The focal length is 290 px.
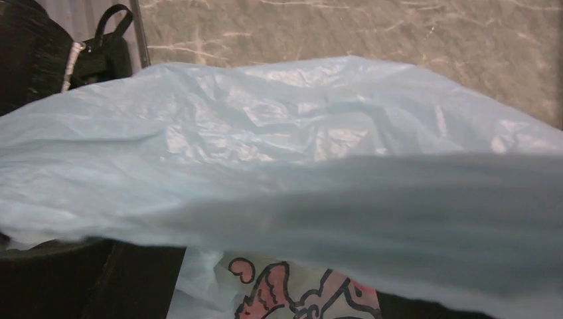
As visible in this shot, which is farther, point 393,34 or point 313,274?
point 393,34

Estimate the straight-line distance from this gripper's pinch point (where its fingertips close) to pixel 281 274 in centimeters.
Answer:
11.0

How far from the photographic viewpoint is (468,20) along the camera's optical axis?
0.860ft

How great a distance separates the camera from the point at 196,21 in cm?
28.8

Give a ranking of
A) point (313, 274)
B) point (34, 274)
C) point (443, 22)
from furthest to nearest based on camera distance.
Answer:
point (443, 22), point (313, 274), point (34, 274)

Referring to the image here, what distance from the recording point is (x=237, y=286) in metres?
0.228

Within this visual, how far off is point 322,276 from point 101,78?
0.270m

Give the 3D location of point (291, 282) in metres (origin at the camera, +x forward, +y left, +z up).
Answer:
(0.228, -0.004, -0.098)

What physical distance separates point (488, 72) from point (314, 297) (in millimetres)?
243

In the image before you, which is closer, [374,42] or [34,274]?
[34,274]

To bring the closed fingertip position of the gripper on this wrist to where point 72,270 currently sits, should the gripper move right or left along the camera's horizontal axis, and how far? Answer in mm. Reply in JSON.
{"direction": "left", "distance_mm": 42}

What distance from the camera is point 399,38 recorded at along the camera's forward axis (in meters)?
0.265

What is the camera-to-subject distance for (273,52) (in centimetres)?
27.3

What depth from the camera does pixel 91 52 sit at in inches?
10.83

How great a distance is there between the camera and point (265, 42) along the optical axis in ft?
0.905

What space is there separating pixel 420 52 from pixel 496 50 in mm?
66

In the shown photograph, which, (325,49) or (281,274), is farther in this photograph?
(325,49)

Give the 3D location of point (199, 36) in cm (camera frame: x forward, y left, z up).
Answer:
(28.4, 8.6, 12.0)

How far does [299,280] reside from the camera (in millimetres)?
228

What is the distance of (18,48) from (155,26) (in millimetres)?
166

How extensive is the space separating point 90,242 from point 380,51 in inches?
10.31

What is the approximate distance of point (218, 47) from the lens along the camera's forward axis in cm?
28.0

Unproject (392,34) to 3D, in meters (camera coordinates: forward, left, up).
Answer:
(0.266, -0.098, 0.114)

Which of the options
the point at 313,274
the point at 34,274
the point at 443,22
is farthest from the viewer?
the point at 443,22

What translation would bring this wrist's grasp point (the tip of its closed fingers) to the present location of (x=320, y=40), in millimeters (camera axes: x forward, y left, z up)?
(122, -37, 129)

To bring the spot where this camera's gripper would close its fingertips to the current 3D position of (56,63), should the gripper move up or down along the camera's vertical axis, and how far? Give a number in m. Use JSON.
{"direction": "up", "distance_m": 0.073}
